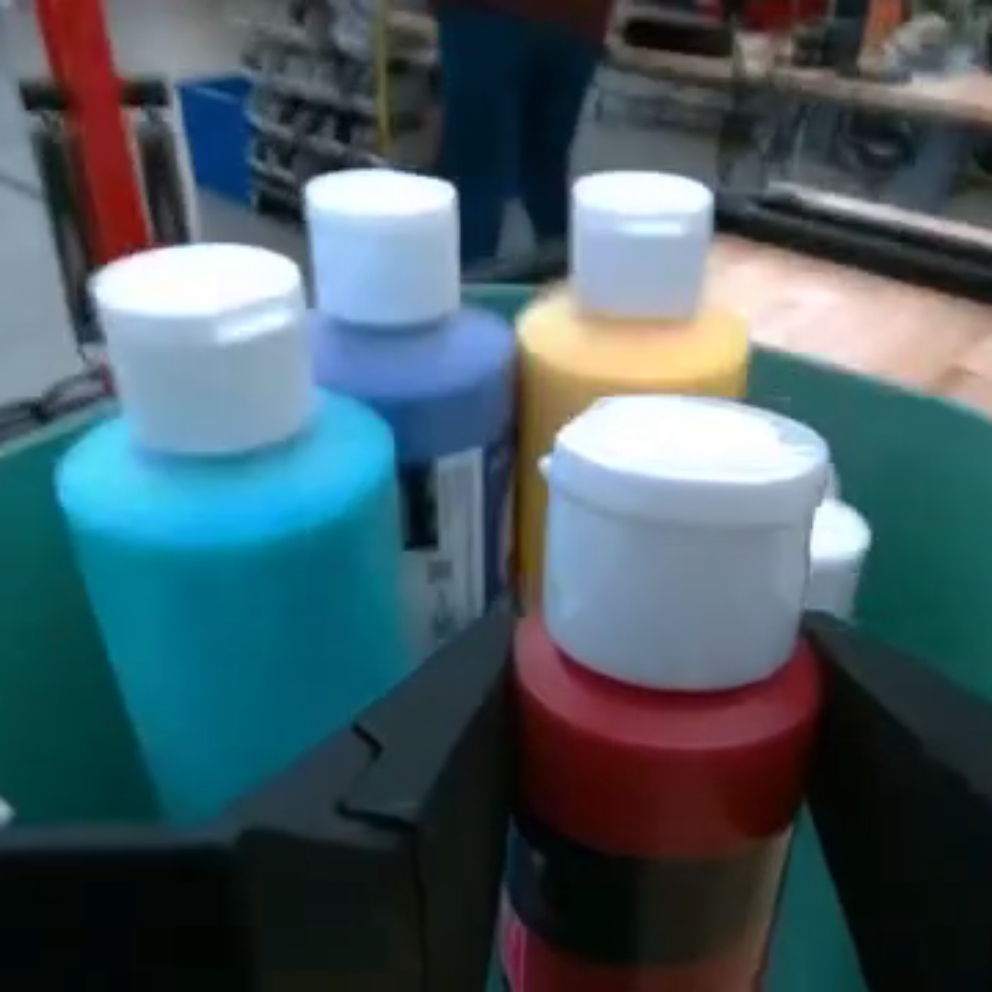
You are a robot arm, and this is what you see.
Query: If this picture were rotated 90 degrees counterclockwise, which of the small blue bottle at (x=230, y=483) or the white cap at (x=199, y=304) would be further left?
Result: the white cap
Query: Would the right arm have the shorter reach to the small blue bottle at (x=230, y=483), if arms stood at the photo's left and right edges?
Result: no
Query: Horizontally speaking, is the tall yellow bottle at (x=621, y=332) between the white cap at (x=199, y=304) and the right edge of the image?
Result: yes
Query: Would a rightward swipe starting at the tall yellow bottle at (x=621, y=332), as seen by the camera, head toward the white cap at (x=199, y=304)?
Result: no
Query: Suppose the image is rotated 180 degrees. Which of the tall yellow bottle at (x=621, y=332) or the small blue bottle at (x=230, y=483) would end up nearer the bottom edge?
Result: the tall yellow bottle
